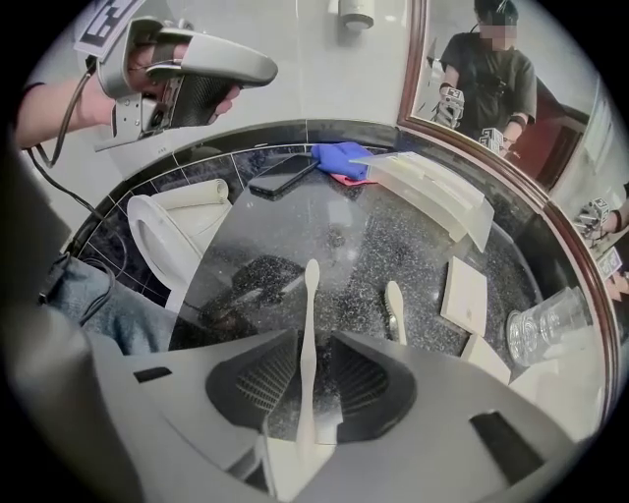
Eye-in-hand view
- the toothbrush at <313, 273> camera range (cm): 15.3
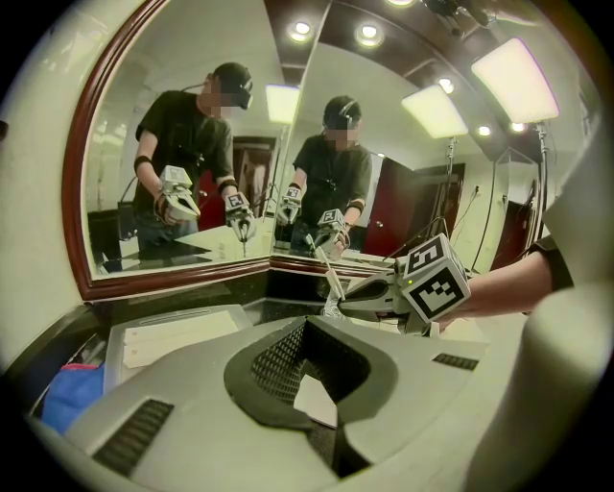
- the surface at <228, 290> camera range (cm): 29.0
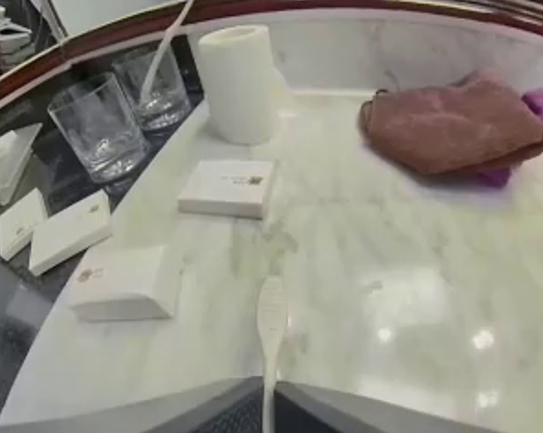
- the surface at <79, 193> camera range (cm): 27.6
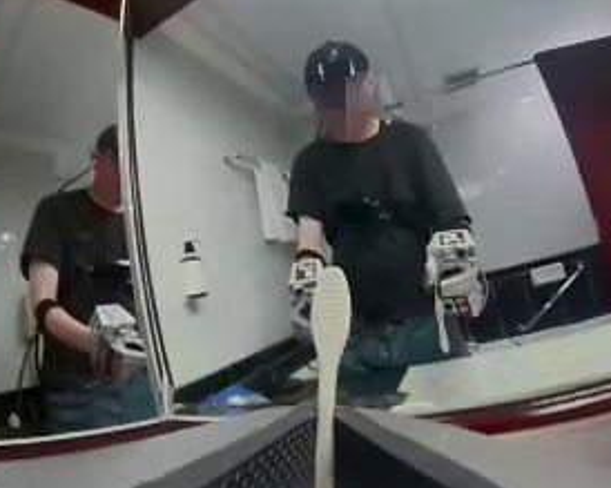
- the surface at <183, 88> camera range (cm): 116.3
